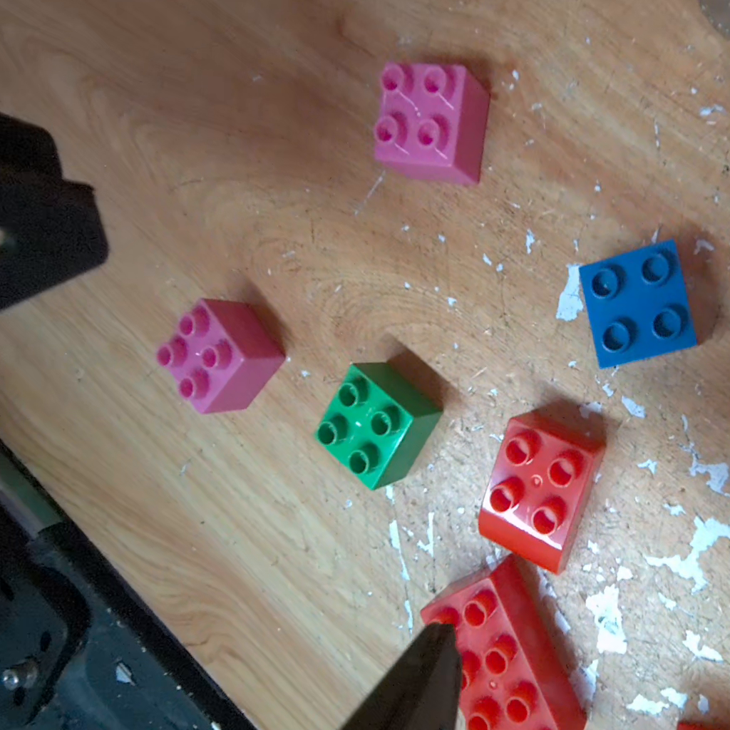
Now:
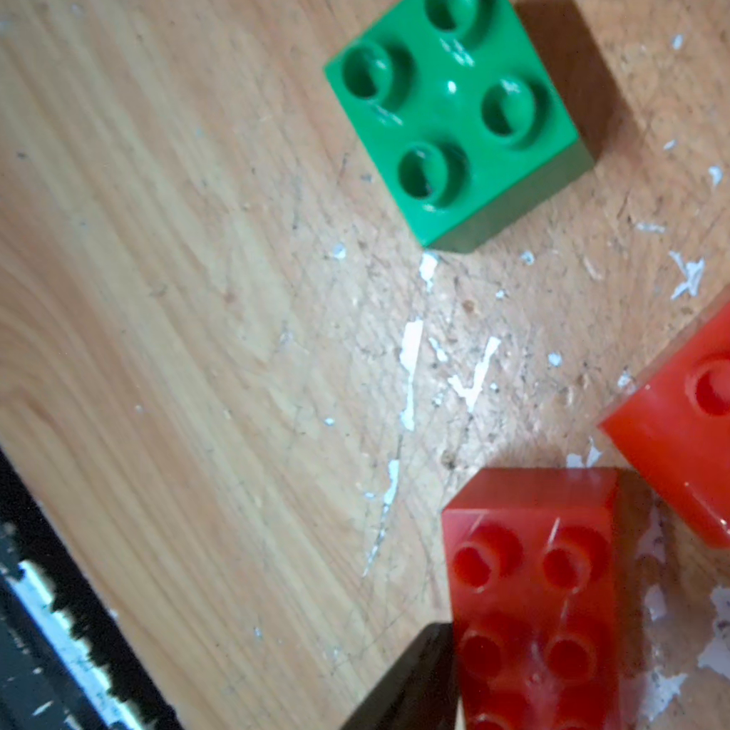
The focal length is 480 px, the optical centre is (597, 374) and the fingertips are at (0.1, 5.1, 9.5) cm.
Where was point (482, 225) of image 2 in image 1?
[398, 467]
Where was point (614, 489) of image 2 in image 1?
[512, 569]
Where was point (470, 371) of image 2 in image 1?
[425, 534]
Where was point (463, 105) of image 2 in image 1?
[365, 428]
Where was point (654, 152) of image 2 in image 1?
[466, 395]
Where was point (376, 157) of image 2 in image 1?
[342, 462]
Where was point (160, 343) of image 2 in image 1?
[281, 588]
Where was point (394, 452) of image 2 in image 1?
[405, 596]
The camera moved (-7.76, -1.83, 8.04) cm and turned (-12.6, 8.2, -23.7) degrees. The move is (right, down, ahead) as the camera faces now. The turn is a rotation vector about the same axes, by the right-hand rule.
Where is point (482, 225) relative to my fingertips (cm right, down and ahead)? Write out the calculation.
In image 1: (398, 467)
Lens distortion: small
Corrected for the turn = (398, 467) rotated by (12.6, -8.2, 23.7) degrees = (313, 257)
Parallax in x = 313 - 482 = -169 px
Pixels from centre = 313 - 597 = -284 px
Depth = (focal length * move right - pixels from centre * move ahead) / parallax = (480 * (-7.76) - (-284) * 8.04) / (-169) = (-3724.8 - (-2283.36)) / (-169) = -1441.44 / (-169) = 8.5 cm
Right of the camera ≈ -2.0 cm
Down from the camera ≈ -2.5 cm
Offset = (right, down, depth) - fingertips = (-2.0, -2.5, 8.5) - (0.1, 5.1, 9.5) = (-2.1, -7.6, -1.0) cm
Would the fingertips close on that exact spot? no
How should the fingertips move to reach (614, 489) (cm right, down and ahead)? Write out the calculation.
In image 1: (512, 569)
Lens distortion: small
Corrected for the turn = (512, 569) rotated by (12.6, -8.2, 23.7) degrees = (397, 400)
Parallax in x = 397 - 614 = -217 px
Pixels from centre = 397 - 597 = -200 px
Depth = (focal length * move right - pixels from centre * move ahead) / parallax = (480 * (-7.76) - (-200) * 8.04) / (-217) = (-3724.8 - (-1608)) / (-217) = -2116.8 / (-217) = 9.8 cm
Right of the camera = (x - centre x) * depth / focal length = (614 - 597) * 9.8 / 480 = 0.3 cm
Down from the camera = (y - centre y) * depth / focal length = (489 - 374) * 9.8 / 480 = 2.3 cm
Offset = (right, down, depth) - fingertips = (0.3, 2.3, 9.8) - (0.1, 5.1, 9.5) = (0.2, -2.8, 0.3) cm
Would the fingertips close on that exact spot? no
